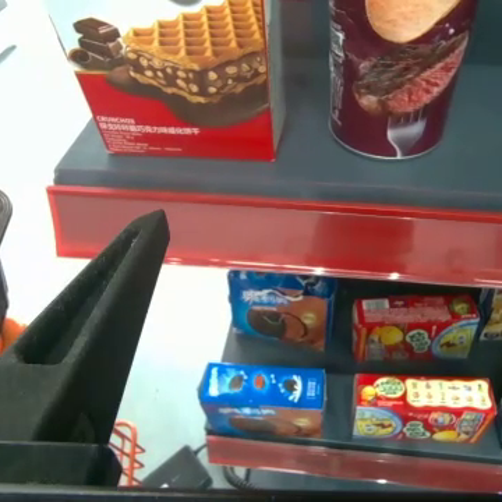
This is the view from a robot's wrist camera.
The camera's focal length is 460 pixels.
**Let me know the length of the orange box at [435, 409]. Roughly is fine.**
14 cm

